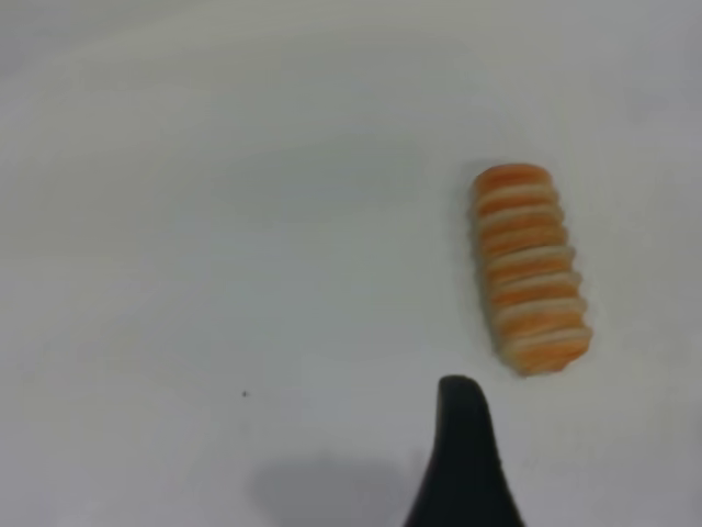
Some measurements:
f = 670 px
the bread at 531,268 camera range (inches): 17.7
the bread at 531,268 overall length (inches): 5.9
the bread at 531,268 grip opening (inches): 2.5
